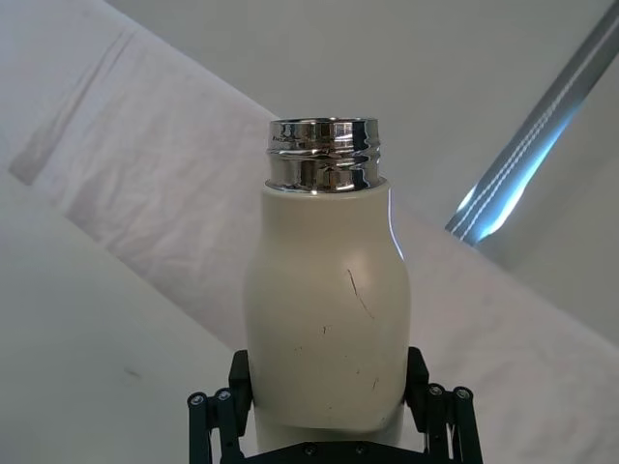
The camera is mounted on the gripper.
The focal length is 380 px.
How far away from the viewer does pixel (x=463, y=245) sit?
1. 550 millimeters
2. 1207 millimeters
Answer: 1.
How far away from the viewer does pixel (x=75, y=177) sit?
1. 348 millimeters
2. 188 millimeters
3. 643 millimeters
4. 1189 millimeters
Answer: 3.
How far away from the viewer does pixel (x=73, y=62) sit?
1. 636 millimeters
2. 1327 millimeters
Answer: 1.
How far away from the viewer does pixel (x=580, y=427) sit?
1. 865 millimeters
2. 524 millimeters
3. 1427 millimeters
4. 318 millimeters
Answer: 2.
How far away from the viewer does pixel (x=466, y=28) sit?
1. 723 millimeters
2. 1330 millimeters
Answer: 1.
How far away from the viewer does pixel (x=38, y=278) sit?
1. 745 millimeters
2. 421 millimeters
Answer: 2.
